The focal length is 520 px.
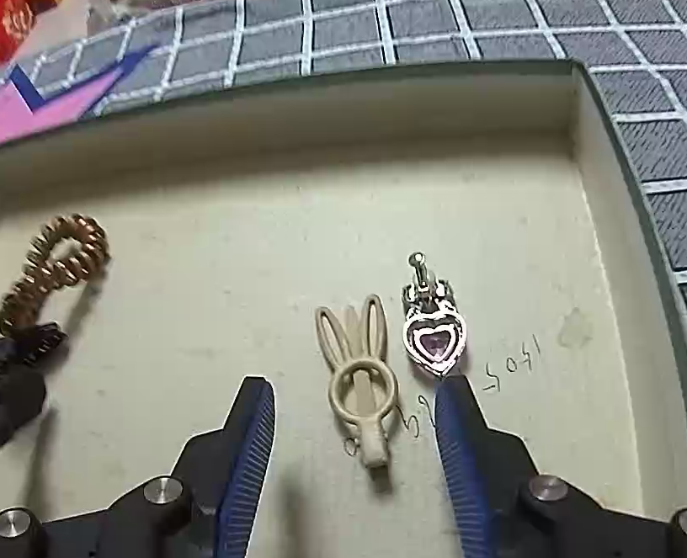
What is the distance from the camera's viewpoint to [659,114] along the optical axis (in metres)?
0.19

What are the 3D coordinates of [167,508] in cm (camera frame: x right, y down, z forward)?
(-2.8, 3.7, 7.5)

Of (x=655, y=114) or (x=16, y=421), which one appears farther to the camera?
(x=655, y=114)

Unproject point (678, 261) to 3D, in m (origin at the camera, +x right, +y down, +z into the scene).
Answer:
(0.115, -0.005, 0.151)

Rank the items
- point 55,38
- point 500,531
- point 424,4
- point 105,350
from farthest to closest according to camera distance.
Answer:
point 55,38 > point 424,4 > point 105,350 > point 500,531

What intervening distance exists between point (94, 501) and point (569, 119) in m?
0.21

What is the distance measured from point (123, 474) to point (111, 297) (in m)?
0.07

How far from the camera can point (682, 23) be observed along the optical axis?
8.60 inches

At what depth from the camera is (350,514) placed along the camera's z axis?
0.13 metres

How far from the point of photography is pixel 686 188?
0.17 m

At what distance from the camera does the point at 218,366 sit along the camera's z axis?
6.31 inches

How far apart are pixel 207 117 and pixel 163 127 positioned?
2.0 centimetres

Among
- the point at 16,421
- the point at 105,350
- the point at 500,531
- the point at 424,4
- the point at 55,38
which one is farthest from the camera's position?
the point at 55,38

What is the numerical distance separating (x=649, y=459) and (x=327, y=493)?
3.49 inches

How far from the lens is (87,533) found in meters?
0.07

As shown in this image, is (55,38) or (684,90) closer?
(684,90)

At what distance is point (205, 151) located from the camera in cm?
20.4

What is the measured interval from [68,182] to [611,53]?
0.892 ft

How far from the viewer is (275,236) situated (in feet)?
0.60

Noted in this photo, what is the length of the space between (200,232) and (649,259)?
0.15m

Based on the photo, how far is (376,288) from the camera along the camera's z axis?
165 mm

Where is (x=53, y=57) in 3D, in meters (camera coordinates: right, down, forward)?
(-0.222, -0.166, 0.323)

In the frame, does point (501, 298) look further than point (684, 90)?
No
